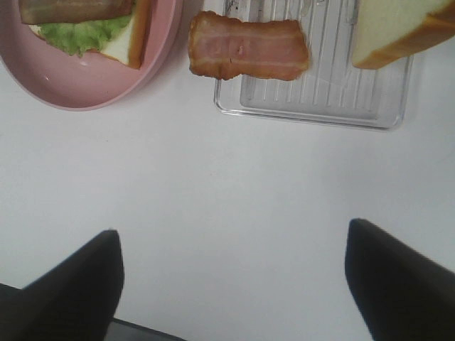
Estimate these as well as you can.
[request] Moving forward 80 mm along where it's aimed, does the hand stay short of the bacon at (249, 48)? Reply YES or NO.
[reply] YES
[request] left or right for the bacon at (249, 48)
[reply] Right
